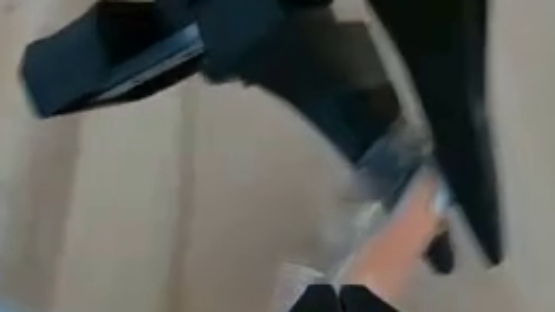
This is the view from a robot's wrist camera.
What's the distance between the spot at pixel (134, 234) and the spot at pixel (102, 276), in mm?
21mm
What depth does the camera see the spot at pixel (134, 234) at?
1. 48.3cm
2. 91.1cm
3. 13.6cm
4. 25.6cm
4. 25.6cm
